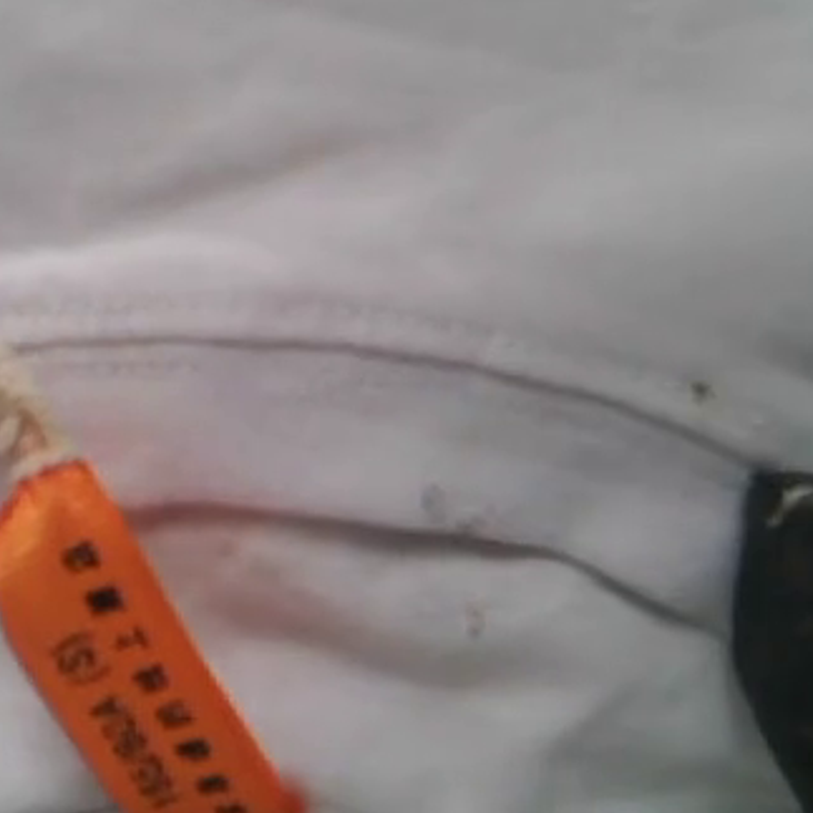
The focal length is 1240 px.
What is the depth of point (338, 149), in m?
0.111
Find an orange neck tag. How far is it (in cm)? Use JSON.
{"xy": [114, 685], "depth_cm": 11.0}
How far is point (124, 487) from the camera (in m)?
0.120
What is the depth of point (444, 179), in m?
0.112
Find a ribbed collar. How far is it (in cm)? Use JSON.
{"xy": [497, 388], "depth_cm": 11.8}
